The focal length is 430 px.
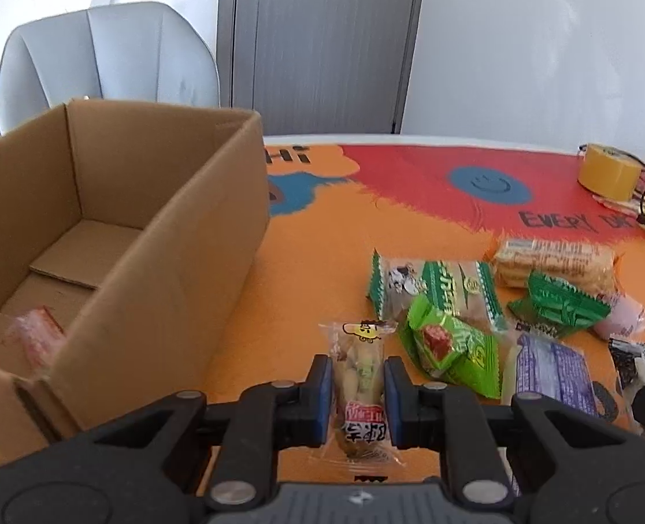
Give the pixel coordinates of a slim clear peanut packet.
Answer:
[362,375]

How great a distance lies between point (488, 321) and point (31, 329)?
0.244 m

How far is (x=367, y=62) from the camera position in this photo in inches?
70.71

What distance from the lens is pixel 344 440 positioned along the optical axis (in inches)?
4.90

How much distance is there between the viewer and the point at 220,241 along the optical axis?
19.6cm

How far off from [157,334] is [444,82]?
5.500 ft

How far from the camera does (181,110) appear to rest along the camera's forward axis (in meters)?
0.246

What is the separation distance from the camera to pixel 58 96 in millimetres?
655

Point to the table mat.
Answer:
(319, 247)

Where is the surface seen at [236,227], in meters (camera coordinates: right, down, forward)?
(-0.044, -0.018, 0.217)

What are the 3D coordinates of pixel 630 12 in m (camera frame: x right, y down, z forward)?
(0.683, -0.577, 0.665)

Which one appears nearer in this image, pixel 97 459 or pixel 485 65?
pixel 97 459

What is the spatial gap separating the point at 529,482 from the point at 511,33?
139.0 centimetres

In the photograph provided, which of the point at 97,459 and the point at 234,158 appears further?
the point at 234,158

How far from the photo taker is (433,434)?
0.095 m

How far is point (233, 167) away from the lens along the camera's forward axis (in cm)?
20.3

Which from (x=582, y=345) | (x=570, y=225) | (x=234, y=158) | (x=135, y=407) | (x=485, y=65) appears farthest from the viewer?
(x=485, y=65)

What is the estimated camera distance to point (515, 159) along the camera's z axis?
50.8 cm

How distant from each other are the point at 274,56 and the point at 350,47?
0.340 metres
